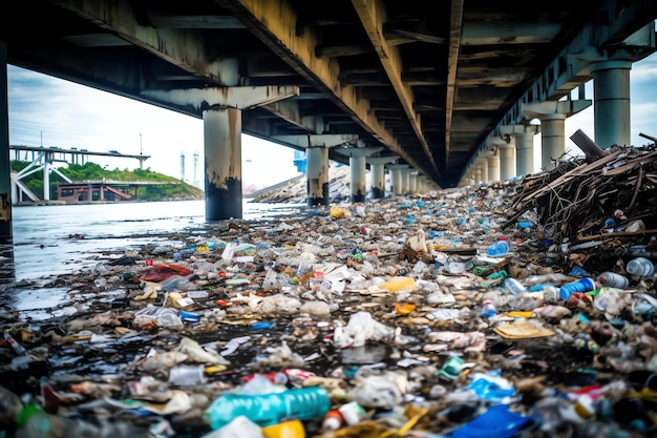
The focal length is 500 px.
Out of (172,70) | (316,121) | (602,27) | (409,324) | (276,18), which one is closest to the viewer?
(409,324)

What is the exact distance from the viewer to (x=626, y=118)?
10562 millimetres

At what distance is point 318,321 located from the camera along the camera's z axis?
9.50ft

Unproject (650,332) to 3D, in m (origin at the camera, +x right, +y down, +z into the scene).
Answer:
(1.40, 0.49, 2.19)

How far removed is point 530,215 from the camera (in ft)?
22.4

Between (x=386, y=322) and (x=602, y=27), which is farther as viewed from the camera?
(x=602, y=27)

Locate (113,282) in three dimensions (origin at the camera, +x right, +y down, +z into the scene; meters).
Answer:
(-1.82, 0.53, 4.26)

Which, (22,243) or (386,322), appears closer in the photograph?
(386,322)

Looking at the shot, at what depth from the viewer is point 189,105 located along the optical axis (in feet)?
42.1

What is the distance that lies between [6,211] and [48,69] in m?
3.11

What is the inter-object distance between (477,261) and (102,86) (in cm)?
1019

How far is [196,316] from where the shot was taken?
304 centimetres

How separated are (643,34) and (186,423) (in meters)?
11.2

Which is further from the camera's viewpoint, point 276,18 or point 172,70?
point 172,70

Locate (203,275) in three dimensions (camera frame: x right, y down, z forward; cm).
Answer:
(-111, 50, 446)

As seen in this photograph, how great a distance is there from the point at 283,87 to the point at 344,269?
29.5 ft

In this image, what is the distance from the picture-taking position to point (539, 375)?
1941 millimetres

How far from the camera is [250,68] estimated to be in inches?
472

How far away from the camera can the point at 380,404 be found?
68.6 inches

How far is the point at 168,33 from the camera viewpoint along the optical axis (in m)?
9.41

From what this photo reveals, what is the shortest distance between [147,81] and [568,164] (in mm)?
9914

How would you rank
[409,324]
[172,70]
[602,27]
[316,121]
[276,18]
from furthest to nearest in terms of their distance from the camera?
[316,121] → [172,70] → [602,27] → [276,18] → [409,324]

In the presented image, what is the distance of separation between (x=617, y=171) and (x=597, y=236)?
1070 millimetres
